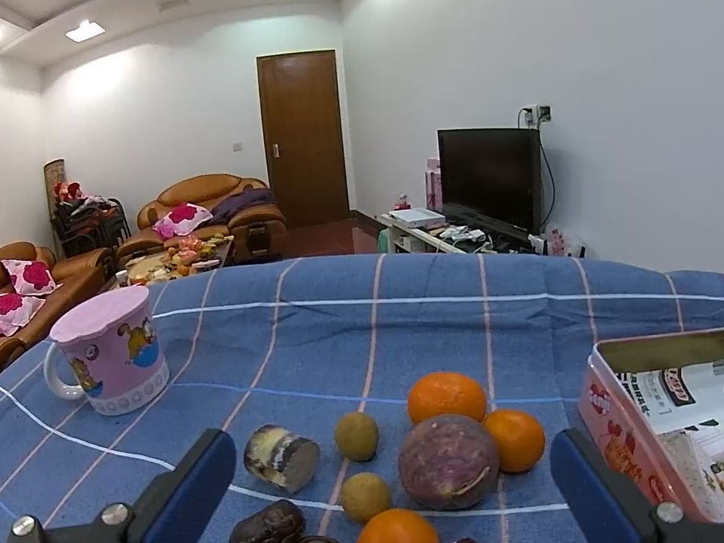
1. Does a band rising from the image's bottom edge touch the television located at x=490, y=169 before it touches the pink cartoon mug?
No.
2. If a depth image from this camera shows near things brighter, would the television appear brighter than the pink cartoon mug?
No.
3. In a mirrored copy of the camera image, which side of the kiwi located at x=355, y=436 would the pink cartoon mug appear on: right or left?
Right.
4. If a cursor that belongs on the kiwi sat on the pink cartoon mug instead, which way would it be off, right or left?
Left.
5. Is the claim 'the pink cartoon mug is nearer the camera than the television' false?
No.
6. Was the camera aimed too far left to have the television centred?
Yes.
